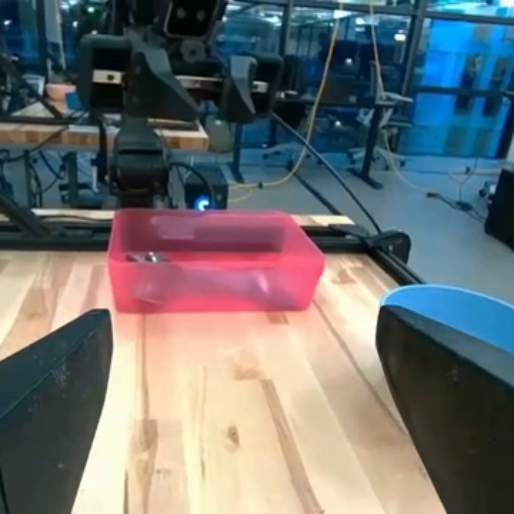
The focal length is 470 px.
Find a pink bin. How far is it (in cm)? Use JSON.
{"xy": [203, 269], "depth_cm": 51.8}
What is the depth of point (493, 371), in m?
0.076
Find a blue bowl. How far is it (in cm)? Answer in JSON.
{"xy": [479, 314], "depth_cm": 46.4}
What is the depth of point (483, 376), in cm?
7.7
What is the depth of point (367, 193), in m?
4.238
